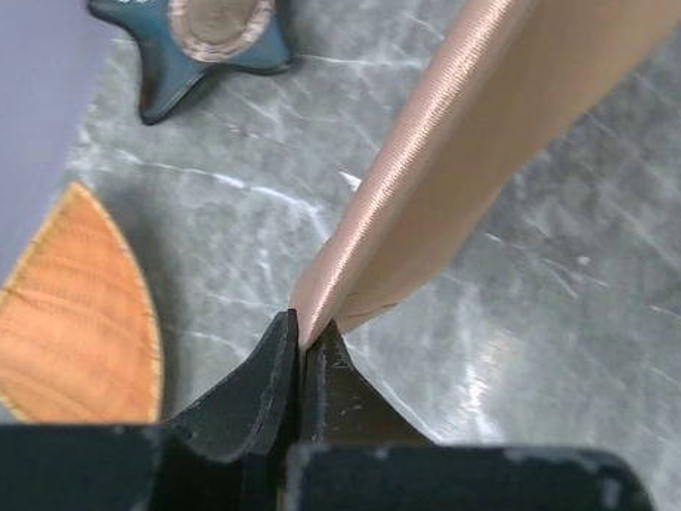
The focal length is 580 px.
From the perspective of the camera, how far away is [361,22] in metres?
0.43

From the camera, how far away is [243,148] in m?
0.46

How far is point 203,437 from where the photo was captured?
2.85 inches

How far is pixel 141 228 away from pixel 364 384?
17.30 inches

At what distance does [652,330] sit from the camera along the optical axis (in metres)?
0.34

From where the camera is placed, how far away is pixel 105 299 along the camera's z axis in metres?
0.49

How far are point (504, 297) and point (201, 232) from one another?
0.800 feet

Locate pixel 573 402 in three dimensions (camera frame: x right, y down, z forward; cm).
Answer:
(14.1, 8.9, 35.0)

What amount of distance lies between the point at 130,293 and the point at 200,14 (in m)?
0.24

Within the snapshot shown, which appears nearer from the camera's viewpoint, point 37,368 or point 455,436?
point 455,436

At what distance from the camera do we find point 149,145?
500 mm

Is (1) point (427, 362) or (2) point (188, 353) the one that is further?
(2) point (188, 353)

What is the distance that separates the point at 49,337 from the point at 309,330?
1.528 ft

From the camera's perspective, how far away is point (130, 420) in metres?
0.47

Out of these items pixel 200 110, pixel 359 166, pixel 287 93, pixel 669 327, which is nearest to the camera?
pixel 669 327

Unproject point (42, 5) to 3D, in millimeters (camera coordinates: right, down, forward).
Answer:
(-242, -203, 462)

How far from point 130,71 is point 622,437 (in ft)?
1.57

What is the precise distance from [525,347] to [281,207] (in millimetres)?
203

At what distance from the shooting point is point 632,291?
1.120ft

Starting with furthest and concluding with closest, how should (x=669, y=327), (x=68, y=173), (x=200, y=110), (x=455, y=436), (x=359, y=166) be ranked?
(x=68, y=173) → (x=200, y=110) → (x=359, y=166) → (x=455, y=436) → (x=669, y=327)

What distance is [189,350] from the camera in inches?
18.34

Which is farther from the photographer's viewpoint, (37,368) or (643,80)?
(37,368)

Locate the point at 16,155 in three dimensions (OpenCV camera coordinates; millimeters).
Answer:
(-283, -87, 500)
